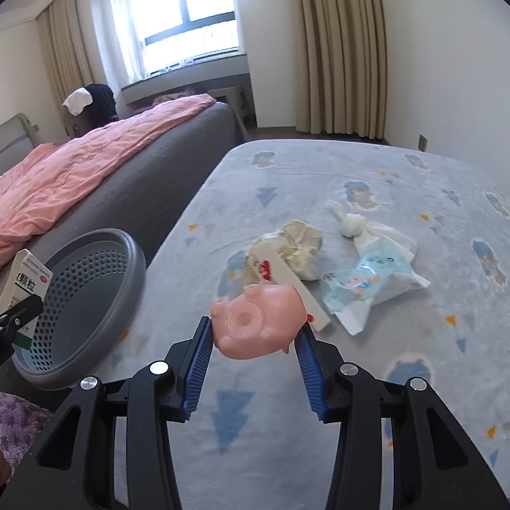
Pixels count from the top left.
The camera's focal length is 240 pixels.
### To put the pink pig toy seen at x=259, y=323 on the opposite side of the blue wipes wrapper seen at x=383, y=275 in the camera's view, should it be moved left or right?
right

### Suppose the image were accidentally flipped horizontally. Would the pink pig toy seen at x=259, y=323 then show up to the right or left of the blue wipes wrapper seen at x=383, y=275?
right

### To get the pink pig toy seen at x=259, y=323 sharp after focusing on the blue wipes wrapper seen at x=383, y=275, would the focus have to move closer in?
yes

